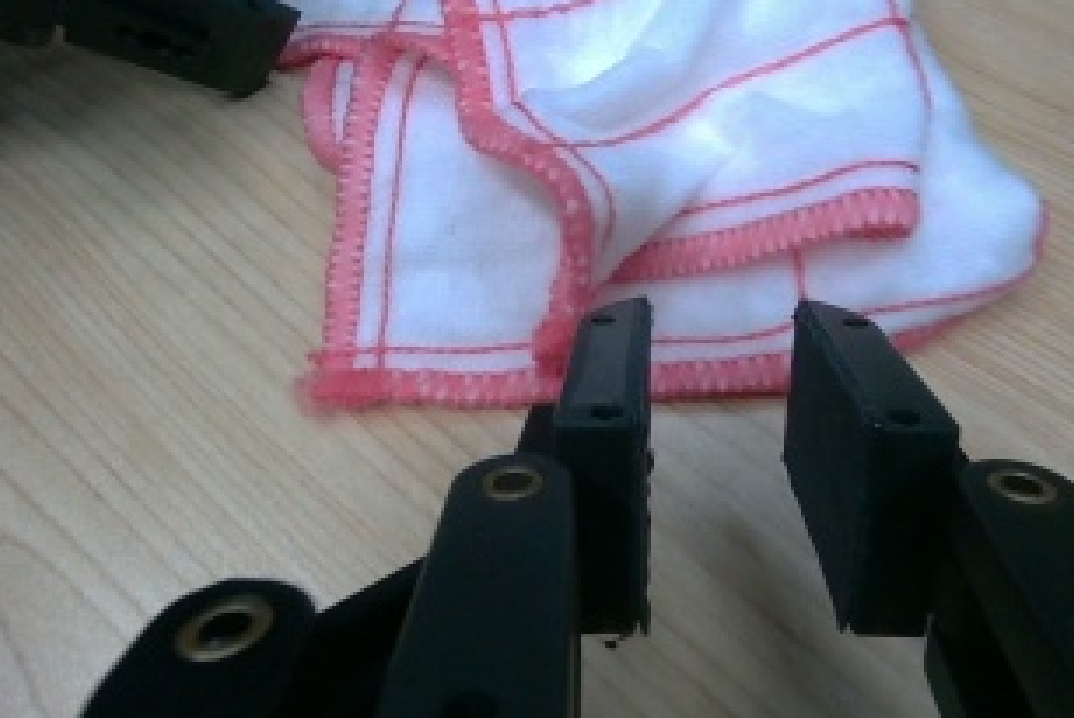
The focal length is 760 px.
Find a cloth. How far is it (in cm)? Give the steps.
Position in the image: (634, 103)
Edge pixels: (320, 159), (995, 159)
Size in the image = 995 - 320 = 675 px
True size ≈ 13.4 cm
Distance = focal length * true size / size in the image = 760 * 13.4 / 675 = 15.1 cm
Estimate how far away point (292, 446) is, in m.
0.136
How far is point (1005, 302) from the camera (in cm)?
15.1
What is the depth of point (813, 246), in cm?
14.1
